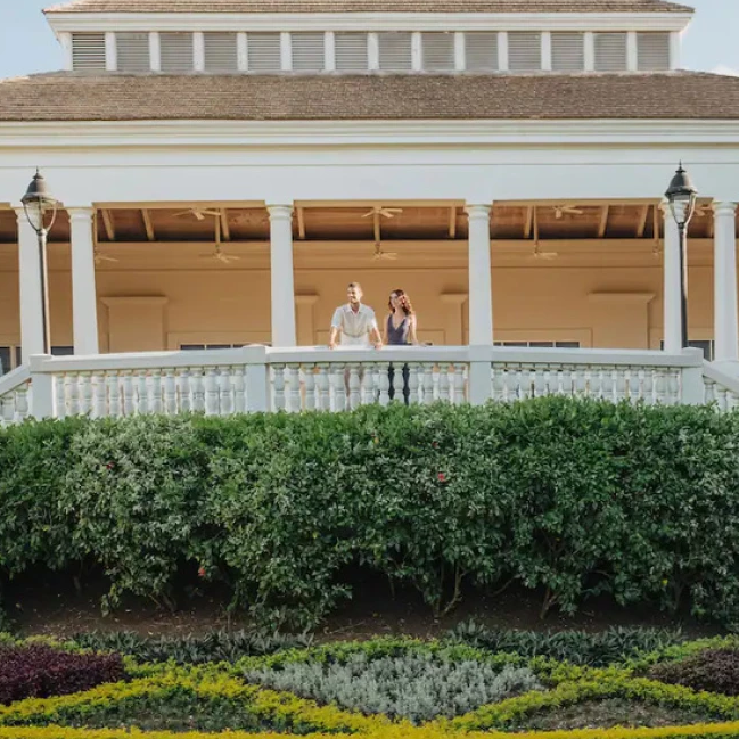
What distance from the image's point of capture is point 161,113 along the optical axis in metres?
22.5

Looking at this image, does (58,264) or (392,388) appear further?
(58,264)

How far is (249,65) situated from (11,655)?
61.9ft

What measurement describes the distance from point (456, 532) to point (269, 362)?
294cm

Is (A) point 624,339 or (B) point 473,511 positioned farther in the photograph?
(A) point 624,339

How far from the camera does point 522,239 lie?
91.8 ft

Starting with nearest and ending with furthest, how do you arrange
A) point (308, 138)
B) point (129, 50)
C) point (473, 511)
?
point (473, 511), point (308, 138), point (129, 50)

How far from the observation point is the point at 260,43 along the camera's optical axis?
86.8 feet

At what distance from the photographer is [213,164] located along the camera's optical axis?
22451 millimetres

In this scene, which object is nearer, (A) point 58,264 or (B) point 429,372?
(B) point 429,372

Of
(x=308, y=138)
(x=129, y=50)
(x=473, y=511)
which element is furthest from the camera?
(x=129, y=50)

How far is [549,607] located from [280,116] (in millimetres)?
13172

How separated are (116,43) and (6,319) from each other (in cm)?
718

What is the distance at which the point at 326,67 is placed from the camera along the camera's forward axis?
26498 mm

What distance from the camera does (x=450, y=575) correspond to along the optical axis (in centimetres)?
1236

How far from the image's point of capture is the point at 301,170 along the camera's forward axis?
22.5 metres

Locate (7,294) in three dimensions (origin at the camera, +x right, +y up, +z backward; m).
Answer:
(-8.86, 1.84, -27.78)

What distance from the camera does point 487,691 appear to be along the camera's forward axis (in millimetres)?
9484

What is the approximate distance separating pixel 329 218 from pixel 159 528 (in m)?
16.6

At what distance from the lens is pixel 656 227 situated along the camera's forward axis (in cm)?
2660

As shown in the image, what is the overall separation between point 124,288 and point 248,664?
62.9ft

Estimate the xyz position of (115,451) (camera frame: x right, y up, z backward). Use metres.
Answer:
(-2.65, -0.85, -11.80)

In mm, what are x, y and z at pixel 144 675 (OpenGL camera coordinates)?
(-2005, -2724, -10050)
